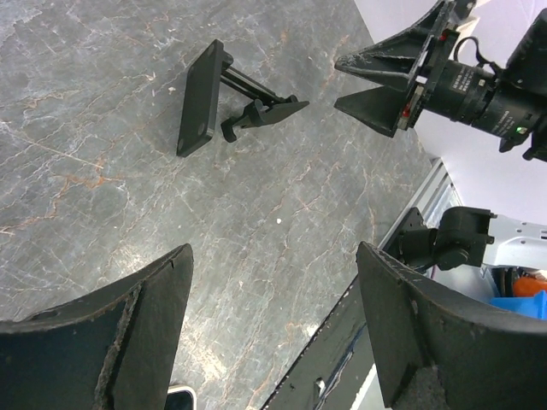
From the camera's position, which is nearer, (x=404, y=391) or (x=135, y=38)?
(x=404, y=391)

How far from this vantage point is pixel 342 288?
492 mm

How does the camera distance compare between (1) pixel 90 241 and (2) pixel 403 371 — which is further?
(1) pixel 90 241

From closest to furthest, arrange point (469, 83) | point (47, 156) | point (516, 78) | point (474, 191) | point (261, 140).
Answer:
point (47, 156)
point (516, 78)
point (469, 83)
point (261, 140)
point (474, 191)

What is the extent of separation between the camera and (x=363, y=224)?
0.553 m

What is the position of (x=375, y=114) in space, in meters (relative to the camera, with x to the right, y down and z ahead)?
(0.121, -0.113, 0.414)

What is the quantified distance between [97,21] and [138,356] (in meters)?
0.365

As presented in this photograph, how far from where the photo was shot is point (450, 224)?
0.507 m

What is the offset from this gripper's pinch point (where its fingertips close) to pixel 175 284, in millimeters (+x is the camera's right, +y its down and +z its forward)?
(-36, 10, -27)

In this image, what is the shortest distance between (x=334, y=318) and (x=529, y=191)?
1.871 ft

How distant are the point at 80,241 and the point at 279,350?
0.820 ft

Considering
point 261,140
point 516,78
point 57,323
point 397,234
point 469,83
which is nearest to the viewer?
point 57,323

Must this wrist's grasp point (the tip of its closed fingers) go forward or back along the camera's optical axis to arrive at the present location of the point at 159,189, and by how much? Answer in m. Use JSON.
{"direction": "forward", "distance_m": 0.195}

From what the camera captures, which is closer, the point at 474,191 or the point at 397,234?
the point at 397,234

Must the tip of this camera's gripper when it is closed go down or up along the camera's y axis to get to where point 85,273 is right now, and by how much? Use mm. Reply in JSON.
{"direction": "down", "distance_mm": 40}

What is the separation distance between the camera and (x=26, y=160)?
276 mm

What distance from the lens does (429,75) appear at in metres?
0.340

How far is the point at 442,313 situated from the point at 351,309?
44.7 centimetres

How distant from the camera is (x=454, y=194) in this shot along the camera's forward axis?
0.804 meters

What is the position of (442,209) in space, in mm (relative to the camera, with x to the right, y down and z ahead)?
(364, 8, 742)

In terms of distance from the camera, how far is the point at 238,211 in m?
0.400

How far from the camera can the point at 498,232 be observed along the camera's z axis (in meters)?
0.471

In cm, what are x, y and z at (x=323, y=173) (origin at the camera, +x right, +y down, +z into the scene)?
(6.9, -5.0, 51.3)

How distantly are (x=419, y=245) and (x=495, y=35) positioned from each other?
0.417m

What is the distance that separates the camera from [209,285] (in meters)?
0.360

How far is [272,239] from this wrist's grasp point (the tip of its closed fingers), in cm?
27.7

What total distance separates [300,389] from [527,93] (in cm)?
40.6
